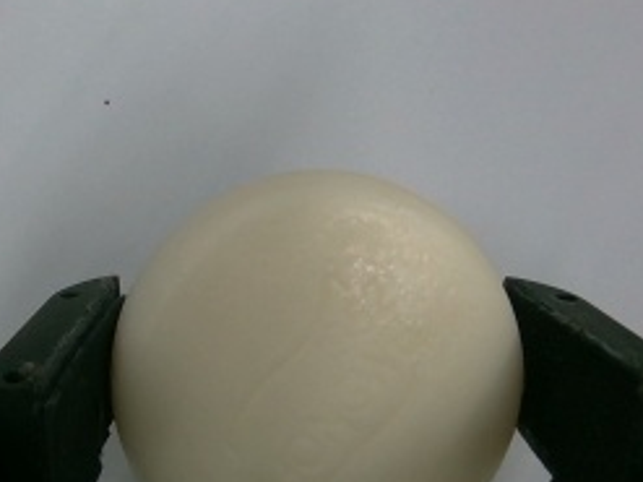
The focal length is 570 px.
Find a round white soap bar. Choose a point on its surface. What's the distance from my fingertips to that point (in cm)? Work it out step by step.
Where the fingertips would meet: at (311, 311), depth ≈ 11.2 cm
Round white soap bar: at (318, 347), depth ≈ 7.6 cm
Forward = object depth - fingertip depth = 7.6 - 11.2 = -3.6 cm
Right of the fingertips ≈ -0.2 cm
Down from the fingertips ≈ 0.3 cm
Total distance = √(forward² + right² + down²) = √((-3.6)² + (-0.2)² + 0.3²) = 3.6 cm
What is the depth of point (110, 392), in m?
0.086
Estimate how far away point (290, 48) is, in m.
0.149
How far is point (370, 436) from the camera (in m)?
0.076
